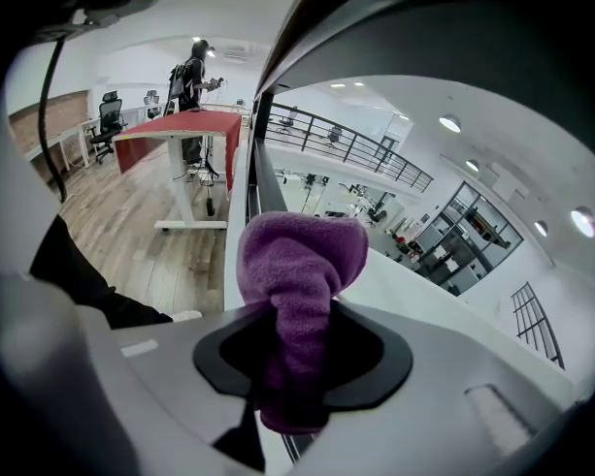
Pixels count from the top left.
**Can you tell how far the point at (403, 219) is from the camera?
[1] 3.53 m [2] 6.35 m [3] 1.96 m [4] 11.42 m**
[2]

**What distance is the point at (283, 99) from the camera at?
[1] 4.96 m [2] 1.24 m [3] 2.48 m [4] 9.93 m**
[1]

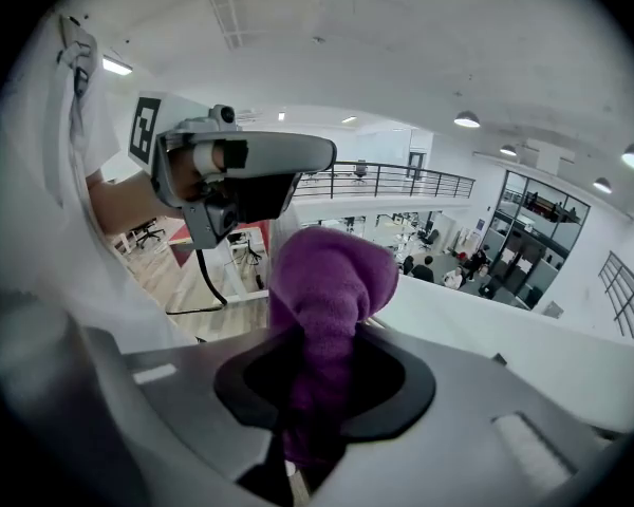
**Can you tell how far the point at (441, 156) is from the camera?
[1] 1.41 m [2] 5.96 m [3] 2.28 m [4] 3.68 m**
[4]

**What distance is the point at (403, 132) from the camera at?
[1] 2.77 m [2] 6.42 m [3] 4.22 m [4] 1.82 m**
[3]

